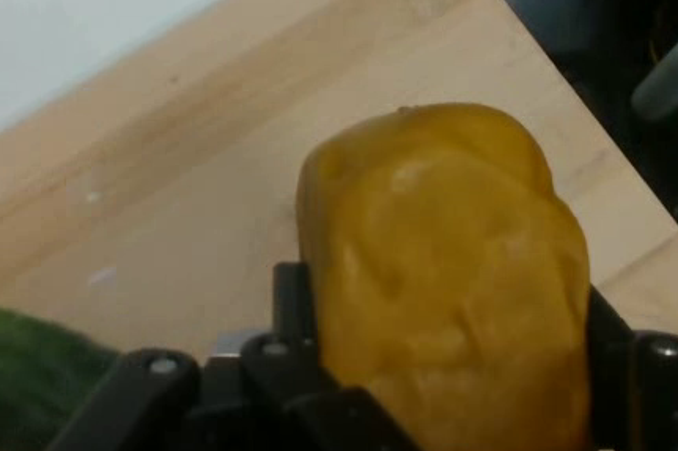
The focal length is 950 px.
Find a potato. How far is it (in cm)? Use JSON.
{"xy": [449, 274], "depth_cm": 15.0}
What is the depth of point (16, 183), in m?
0.30
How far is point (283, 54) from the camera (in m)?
0.31
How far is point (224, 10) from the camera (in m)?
0.32
